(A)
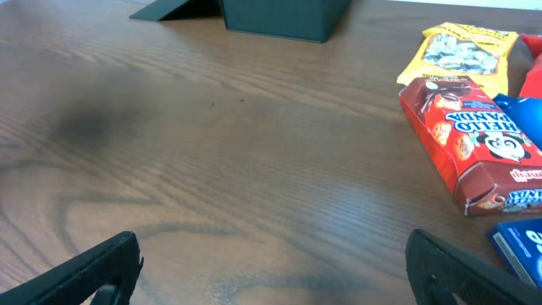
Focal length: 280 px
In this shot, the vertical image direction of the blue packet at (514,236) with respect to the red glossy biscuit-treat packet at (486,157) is down.
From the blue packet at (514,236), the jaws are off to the left as seen in the photo.
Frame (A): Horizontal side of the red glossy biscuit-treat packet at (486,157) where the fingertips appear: left
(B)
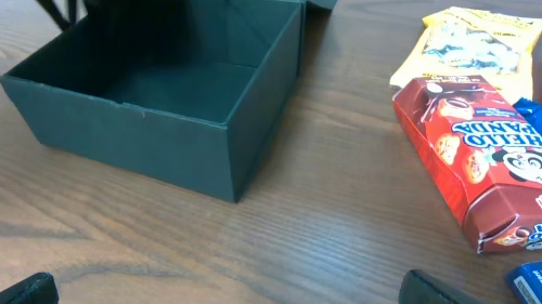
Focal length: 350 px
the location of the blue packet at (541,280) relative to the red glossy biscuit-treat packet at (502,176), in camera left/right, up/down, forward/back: 0.6 centimeters right, 5.6 centimeters down and 1.9 centimeters back
